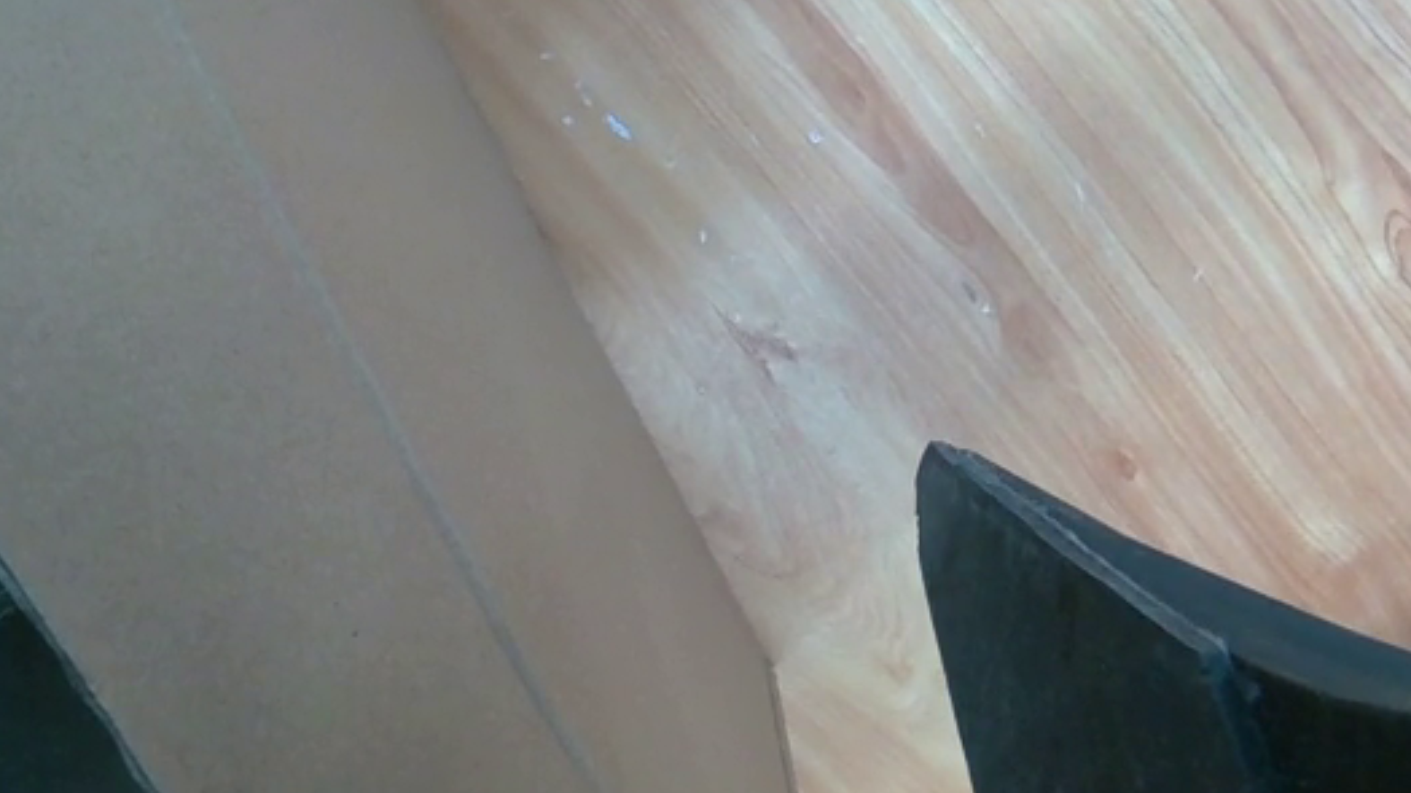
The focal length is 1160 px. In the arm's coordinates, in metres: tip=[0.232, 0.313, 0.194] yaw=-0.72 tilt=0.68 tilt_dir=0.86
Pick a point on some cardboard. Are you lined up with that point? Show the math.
Cardboard: pixel (55, 52)
Where the gripper would land if lowered vertically: (563, 299)
Offset right in the image ≈ -0.045 m
Offset up in the image ≈ 0.053 m
Image right, in the arm's axes = (cos(yaw), sin(yaw)) = (cos(-0.72), sin(-0.72)) = (0.752, -0.659)
Image up, in the arm's axes = (-sin(yaw), cos(yaw)) = (0.659, 0.752)
Move = offset right × image right + offset up × image up = -0.045 × (0.752, -0.659) + 0.053 × (0.659, 0.752) = (0.001, 0.070) m
Target = tip + move = (0.232, 0.313) + (0.001, 0.070) = (0.233, 0.383) m
Distance to move = √(0.001² + 0.070²) = 0.070 m
Lined up (within 0.02 m)? 0.070 ≥ 0.02, so no
